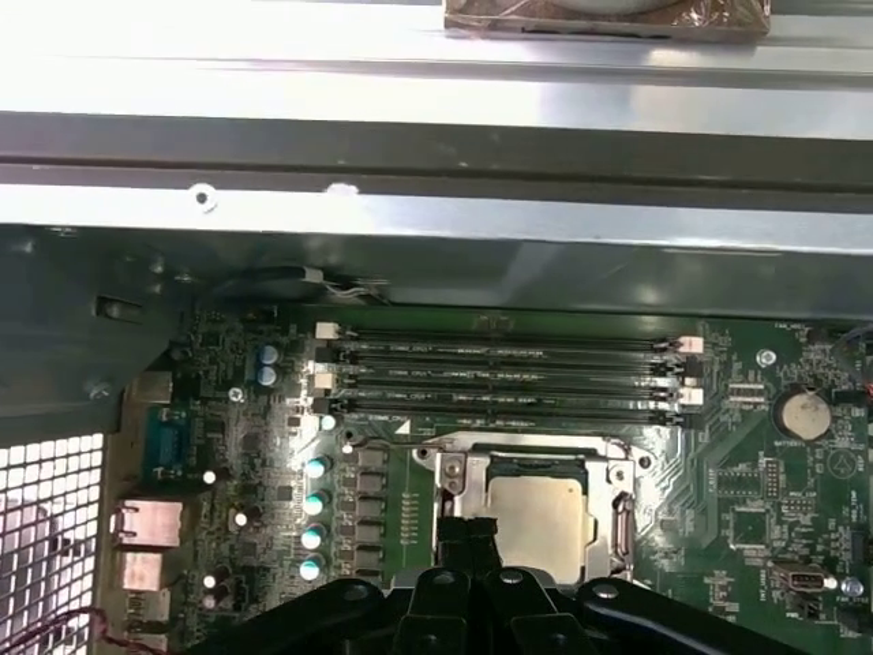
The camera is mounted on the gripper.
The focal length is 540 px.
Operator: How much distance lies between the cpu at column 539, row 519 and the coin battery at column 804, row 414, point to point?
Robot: 119 millimetres.
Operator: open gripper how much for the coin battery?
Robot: 24 millimetres.
